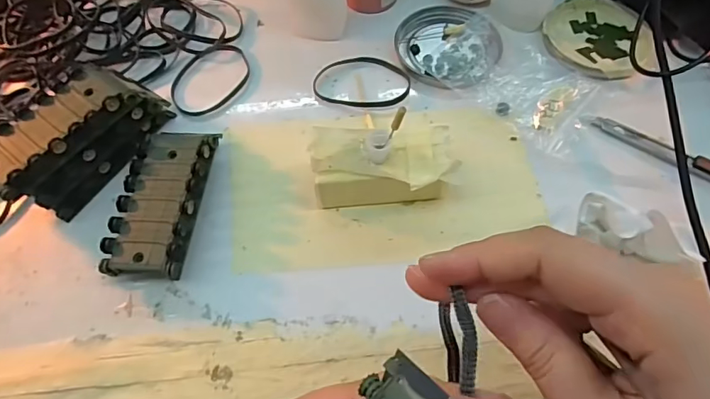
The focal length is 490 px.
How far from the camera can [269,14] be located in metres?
0.397

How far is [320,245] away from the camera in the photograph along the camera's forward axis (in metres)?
0.300

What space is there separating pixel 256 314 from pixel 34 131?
0.168 meters

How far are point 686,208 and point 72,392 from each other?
1.148 ft

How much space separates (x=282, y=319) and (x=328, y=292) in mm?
29

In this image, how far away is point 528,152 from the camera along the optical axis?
12.64 inches

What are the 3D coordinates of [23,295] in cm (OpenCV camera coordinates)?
(-19.0, 5.4, 29.2)

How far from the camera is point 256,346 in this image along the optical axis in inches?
10.76

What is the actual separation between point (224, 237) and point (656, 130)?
294 millimetres

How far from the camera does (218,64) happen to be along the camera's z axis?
37.7 centimetres

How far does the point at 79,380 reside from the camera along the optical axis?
0.264m

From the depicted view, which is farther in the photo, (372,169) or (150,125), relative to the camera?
(150,125)

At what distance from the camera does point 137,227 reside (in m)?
0.284

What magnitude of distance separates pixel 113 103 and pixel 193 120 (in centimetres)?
6.0

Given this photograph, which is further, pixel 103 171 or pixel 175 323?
pixel 103 171

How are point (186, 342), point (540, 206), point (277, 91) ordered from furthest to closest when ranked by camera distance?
point (277, 91), point (540, 206), point (186, 342)

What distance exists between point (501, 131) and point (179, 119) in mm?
225

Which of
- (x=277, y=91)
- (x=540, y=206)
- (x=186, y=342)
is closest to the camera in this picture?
(x=186, y=342)

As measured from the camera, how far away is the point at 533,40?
366mm

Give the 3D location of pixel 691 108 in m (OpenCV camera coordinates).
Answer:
(0.237, -0.064, 0.334)

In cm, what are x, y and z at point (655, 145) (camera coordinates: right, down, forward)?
(20.2, -3.6, 32.2)

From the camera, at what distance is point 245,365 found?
0.269 meters

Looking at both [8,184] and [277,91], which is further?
[277,91]
